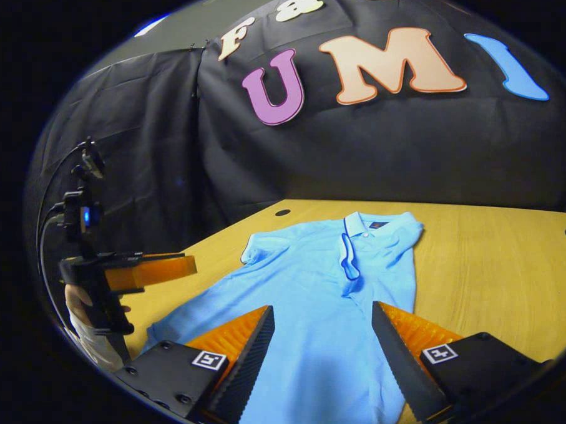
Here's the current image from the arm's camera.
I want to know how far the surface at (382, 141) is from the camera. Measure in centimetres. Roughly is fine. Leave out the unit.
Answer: 45
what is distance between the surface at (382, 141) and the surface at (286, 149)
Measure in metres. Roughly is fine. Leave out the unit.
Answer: 0.32
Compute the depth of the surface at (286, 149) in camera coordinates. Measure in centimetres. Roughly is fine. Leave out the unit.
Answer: 66
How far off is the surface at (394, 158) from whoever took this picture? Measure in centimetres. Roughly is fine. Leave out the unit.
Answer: 45
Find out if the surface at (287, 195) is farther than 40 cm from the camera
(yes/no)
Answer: yes
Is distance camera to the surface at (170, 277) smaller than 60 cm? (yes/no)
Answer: yes
